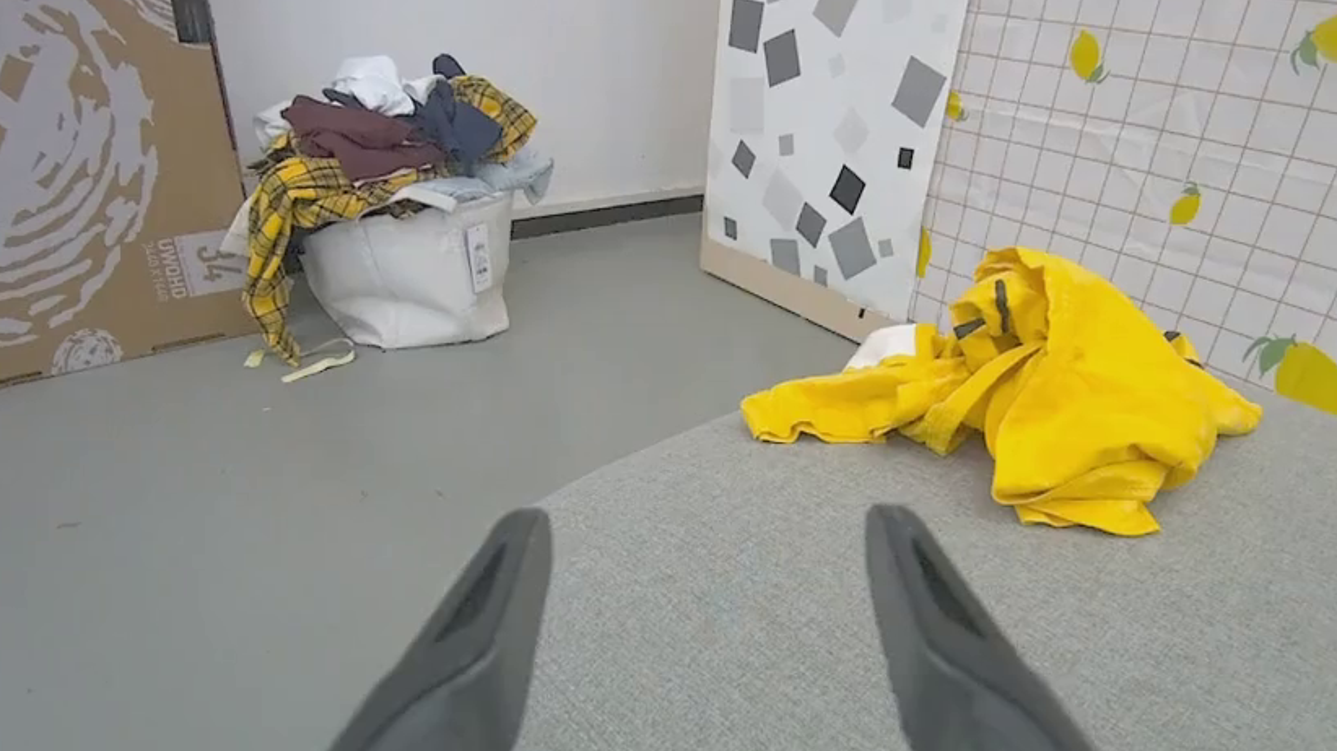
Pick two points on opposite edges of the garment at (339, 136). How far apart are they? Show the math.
True size ≈ 22.5 cm
Endpoints: (286, 120), (430, 166)
Size in the image = √((430 − 286)² + (166 − 120)²) = 151 px
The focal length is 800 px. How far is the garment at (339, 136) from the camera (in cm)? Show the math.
Distance = focal length × true size ÷ size in the image = 800 × 22.5 ÷ 151 = 119.2 cm
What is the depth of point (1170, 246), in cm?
97.0
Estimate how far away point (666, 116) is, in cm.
193.8
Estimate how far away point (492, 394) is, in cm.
124.4
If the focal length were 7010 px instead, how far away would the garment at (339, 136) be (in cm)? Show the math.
Distance = focal length × true size ÷ size in the image = 7010 × 22.5 ÷ 151 = 1044.5 cm
